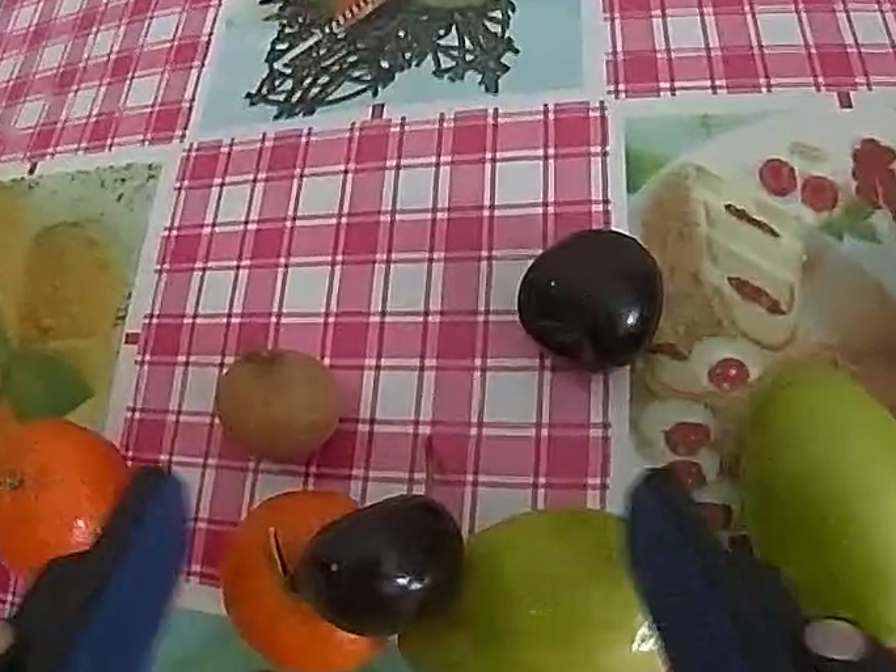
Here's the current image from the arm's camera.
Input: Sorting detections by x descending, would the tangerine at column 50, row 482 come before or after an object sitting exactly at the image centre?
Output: After.
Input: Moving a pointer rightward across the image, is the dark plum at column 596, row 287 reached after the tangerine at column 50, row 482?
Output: Yes.
